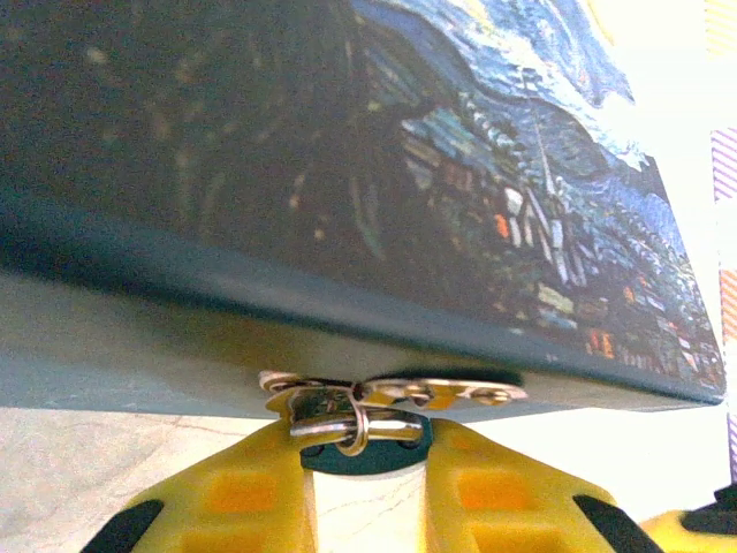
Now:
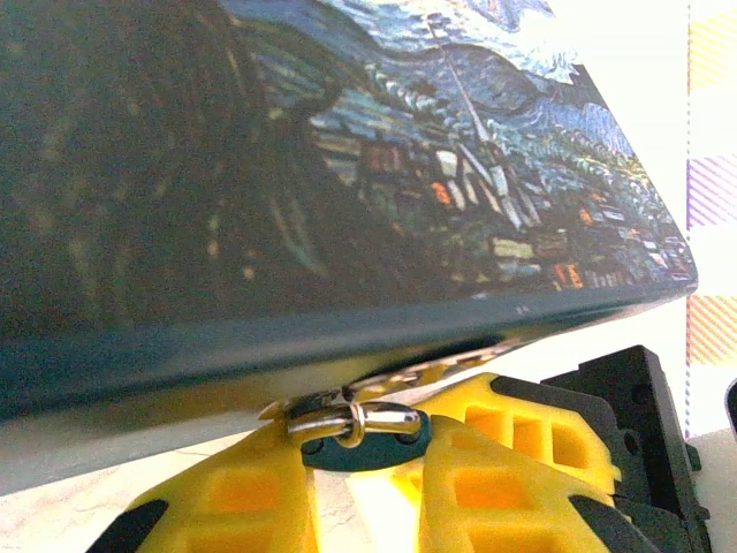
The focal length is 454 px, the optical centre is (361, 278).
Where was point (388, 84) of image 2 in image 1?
moved
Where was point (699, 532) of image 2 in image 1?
out of view
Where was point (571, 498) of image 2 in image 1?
on the gripper
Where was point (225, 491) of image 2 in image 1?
on the gripper
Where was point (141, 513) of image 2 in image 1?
on the gripper
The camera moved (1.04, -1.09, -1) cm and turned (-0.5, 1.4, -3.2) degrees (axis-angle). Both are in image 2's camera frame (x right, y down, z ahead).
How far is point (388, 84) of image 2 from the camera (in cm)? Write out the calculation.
Same point in image 1: it moved, so can't triangulate
Depth ≈ 6.6 cm
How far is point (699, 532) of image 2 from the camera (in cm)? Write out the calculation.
Same point in image 1: out of view, so can't triangulate
Depth ≈ 12.4 cm
